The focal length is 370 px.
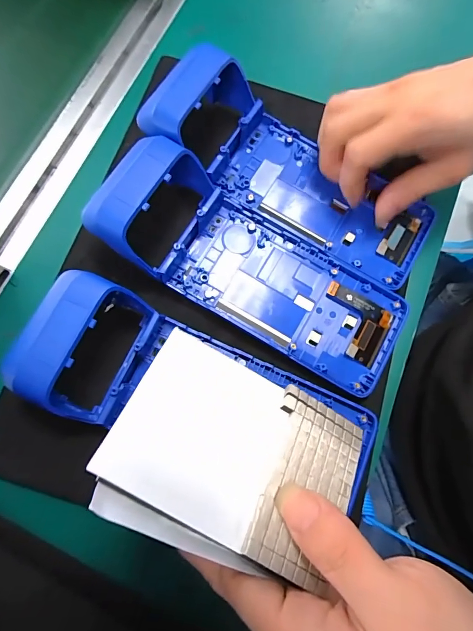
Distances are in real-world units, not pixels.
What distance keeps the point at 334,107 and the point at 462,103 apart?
0.255 feet

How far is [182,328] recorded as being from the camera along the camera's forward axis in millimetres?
250

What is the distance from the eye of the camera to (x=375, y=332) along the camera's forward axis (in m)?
0.260

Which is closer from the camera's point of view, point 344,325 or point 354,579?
point 354,579

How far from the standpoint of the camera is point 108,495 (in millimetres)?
142

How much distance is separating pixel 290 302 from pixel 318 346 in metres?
0.037

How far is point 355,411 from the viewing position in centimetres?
24.5

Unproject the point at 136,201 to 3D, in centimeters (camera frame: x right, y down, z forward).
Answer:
(-6.2, -7.1, 22.7)

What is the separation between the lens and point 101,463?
14.2cm

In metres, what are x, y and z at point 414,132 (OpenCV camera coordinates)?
(0.106, -0.109, 0.219)

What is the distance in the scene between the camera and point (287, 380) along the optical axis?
0.816 feet

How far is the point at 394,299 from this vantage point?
0.267 meters

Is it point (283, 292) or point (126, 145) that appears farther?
point (126, 145)

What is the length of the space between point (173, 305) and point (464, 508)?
26.7cm

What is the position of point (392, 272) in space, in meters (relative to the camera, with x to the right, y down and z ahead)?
(0.117, -0.032, 0.274)

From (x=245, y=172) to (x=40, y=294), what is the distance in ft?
0.587

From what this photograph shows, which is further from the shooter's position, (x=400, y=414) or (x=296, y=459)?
(x=400, y=414)

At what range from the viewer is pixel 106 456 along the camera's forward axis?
0.144 meters

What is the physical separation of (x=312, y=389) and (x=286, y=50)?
44.9 cm

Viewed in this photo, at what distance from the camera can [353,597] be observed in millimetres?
136

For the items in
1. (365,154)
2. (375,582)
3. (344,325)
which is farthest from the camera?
(344,325)

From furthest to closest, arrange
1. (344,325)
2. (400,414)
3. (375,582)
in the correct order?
(400,414)
(344,325)
(375,582)

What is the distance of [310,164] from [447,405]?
0.730ft
